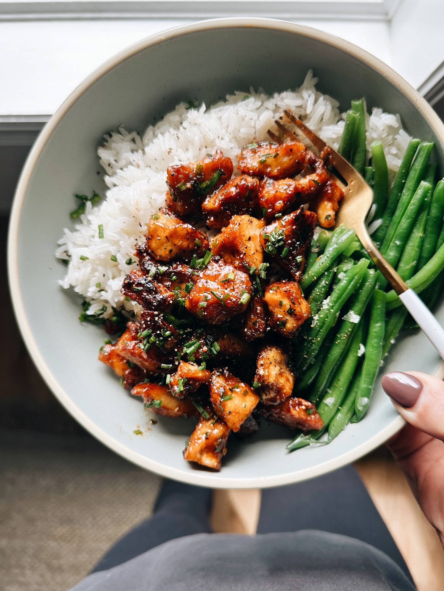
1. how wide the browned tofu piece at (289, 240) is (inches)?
Roughly 0.9 in.
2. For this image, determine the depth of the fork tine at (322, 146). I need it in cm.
I'd say 25.1 cm.
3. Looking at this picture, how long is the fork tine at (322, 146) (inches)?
About 1.8 in, I think.
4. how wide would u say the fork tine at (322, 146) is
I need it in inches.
I'd put it at 0.2 in.
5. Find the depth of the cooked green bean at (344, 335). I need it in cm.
It's about 23.8 cm away.
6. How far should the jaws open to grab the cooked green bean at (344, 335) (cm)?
It measures about 0.6 cm.
